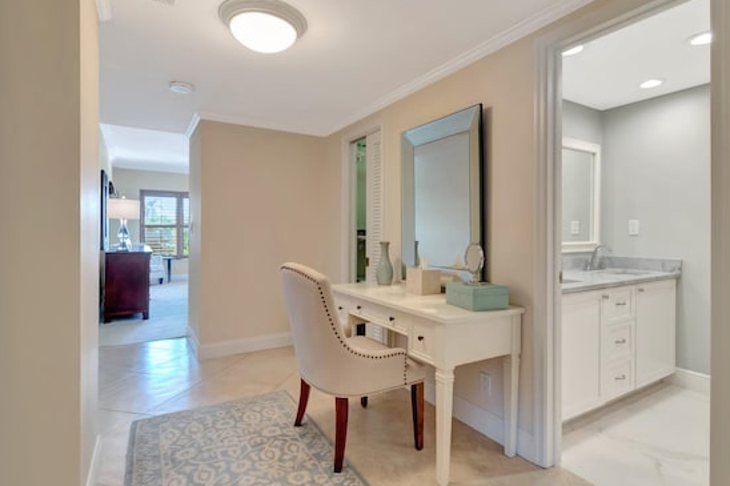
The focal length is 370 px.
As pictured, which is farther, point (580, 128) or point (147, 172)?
point (147, 172)

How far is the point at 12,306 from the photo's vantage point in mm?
1159

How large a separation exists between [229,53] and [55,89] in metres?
1.28

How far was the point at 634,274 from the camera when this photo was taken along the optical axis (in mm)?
2790

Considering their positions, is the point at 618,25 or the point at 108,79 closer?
the point at 618,25

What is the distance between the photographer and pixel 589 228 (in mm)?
3157

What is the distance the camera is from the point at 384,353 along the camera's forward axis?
1.90m

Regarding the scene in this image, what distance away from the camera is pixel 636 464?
1.84 m

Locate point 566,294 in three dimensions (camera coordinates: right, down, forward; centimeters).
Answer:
(115, 29, 207)

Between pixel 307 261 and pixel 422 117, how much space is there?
6.81 feet

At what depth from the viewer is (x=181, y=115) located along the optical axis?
11.4 feet

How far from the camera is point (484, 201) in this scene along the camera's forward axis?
212 centimetres

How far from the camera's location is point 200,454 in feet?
6.35

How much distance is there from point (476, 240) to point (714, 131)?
1.11m

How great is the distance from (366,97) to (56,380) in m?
2.65

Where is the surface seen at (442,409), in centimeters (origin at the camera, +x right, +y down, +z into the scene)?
(35, 75, 165)

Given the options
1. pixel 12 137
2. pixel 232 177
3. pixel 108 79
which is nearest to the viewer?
pixel 12 137

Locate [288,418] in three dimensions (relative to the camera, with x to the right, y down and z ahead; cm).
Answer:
(-47, 109, 230)

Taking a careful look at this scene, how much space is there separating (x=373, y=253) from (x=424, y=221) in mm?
911

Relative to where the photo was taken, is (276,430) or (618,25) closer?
(618,25)

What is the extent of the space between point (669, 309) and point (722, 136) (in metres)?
2.06

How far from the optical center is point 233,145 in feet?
11.7

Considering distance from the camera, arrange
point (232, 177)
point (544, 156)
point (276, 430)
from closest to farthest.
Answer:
point (544, 156), point (276, 430), point (232, 177)
